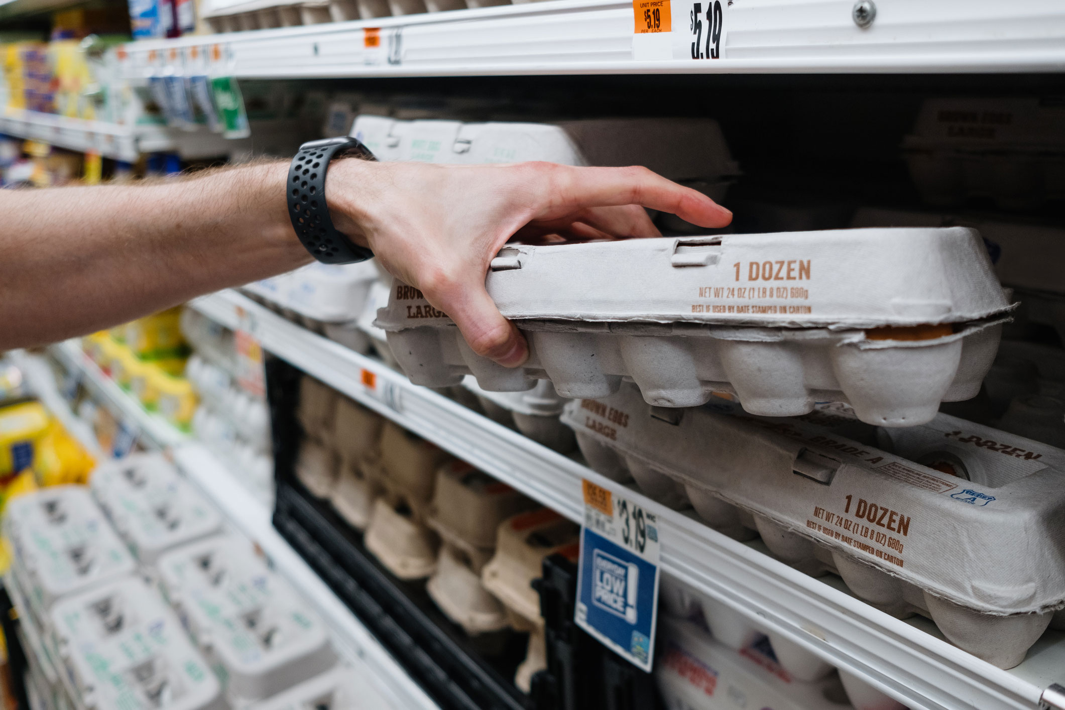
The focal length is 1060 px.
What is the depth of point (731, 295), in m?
0.462
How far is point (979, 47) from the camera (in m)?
0.423
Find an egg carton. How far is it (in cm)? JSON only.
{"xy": [746, 343], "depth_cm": 46.4}
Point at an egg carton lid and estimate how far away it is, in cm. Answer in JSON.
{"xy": [738, 282], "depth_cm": 46.1}
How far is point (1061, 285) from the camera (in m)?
0.633
